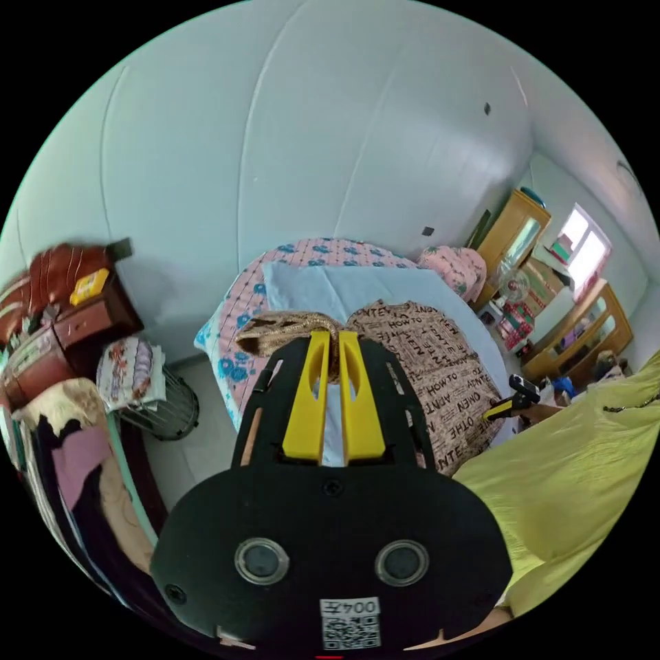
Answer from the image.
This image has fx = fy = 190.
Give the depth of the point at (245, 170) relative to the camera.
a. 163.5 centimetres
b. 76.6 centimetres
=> b.
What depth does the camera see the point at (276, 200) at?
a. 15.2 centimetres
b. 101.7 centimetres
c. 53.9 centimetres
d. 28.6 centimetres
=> b.
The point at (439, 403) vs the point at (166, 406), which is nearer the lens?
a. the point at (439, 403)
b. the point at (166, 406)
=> a.
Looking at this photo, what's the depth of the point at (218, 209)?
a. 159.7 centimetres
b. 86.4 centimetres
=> b.
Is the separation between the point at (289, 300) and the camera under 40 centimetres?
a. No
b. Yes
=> a.
